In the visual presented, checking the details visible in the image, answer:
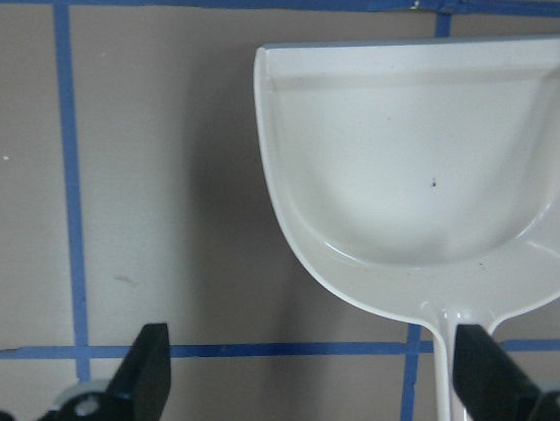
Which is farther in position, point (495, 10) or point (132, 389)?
point (495, 10)

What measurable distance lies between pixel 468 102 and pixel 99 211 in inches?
10.11

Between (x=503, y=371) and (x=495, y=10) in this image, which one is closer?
(x=503, y=371)

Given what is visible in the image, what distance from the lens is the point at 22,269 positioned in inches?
12.27

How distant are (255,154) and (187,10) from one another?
99mm

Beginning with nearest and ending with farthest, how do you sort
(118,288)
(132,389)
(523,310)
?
(132,389)
(523,310)
(118,288)

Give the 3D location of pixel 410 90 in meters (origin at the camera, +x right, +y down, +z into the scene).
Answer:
(0.087, -0.080, 0.312)

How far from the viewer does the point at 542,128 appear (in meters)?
0.322

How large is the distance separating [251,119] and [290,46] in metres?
0.052

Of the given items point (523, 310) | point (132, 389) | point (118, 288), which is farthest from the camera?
point (118, 288)

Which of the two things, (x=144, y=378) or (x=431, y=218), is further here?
(x=431, y=218)

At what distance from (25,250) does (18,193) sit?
0.038m

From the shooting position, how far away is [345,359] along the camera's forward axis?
337mm

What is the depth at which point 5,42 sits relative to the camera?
0.939ft

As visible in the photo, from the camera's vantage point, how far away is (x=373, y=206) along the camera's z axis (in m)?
0.322

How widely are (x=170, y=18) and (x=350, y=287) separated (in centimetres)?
20.2

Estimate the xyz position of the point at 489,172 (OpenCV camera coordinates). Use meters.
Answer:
(0.144, -0.026, 0.324)

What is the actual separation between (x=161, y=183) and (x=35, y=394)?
17.6 cm

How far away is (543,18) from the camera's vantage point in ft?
1.022

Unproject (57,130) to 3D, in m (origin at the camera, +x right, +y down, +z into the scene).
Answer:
(-0.143, -0.051, 0.298)

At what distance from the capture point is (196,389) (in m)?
0.334

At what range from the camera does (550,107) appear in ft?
1.050

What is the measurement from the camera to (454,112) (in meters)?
0.317
